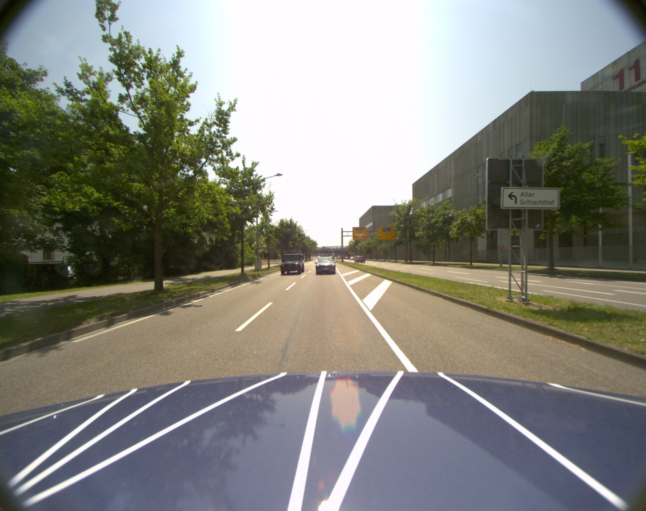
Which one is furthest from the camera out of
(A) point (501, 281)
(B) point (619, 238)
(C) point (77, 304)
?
(B) point (619, 238)

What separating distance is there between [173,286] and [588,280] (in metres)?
25.1

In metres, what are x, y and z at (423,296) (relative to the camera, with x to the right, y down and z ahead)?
(3.82, 1.46, 8.71)

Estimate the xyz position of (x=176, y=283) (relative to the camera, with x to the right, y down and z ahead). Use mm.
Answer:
(-9438, 1606, 14531)

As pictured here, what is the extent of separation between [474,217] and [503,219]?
26071 millimetres

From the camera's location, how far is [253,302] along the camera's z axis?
8.69 meters

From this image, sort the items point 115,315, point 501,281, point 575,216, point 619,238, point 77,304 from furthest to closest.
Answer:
point 619,238
point 575,216
point 501,281
point 77,304
point 115,315

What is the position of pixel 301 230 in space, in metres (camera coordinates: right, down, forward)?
(-4.94, -5.91, 49.41)

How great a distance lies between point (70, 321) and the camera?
19.6 ft

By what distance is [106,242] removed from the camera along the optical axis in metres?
14.9

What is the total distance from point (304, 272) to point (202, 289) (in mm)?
12297

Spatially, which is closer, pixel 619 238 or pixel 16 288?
pixel 16 288

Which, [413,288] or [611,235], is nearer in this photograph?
[413,288]

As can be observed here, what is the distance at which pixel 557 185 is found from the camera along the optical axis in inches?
726

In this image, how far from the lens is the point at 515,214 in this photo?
19.2 ft

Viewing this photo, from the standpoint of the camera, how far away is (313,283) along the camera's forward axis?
1387cm

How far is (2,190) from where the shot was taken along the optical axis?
419 inches

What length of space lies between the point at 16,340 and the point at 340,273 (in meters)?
17.8

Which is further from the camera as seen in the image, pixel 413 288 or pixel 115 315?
pixel 413 288

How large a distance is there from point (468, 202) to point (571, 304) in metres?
39.4

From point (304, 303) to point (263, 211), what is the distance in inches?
472

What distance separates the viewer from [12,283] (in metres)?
13.4

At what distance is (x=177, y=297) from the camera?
361 inches
